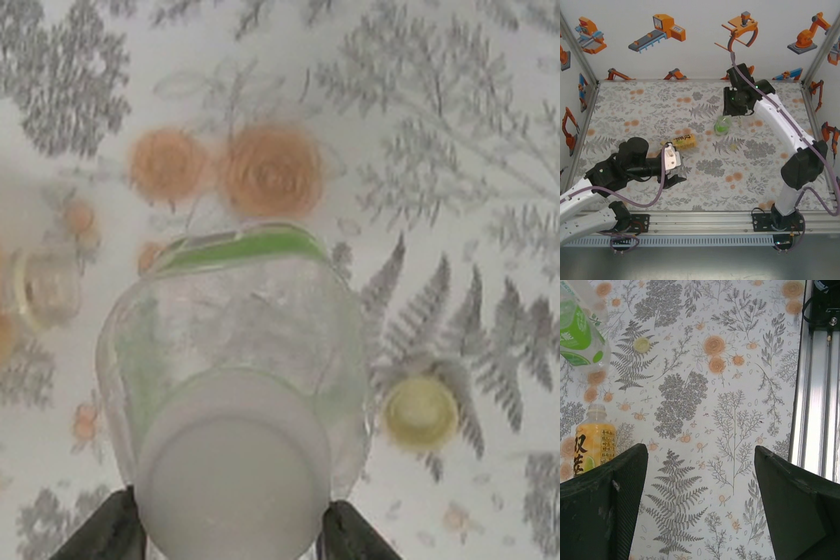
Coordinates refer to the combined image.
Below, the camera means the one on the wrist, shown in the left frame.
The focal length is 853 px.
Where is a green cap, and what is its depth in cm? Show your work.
Pixel: (420, 409)
Endpoints: (393, 387), (447, 440)
Size in the image = √((447 - 393)² + (440 - 387)²) = 76 px
True size ≈ 3.1 cm
Depth = focal length · true size / size in the image = 853 · 3.1 / 76 = 34.8 cm
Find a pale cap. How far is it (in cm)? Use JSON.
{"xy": [230, 483], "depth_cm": 13.7}
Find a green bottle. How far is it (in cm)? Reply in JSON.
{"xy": [236, 310], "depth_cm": 16.7}
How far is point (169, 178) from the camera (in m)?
0.335
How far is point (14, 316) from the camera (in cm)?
31.8
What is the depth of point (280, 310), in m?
0.167
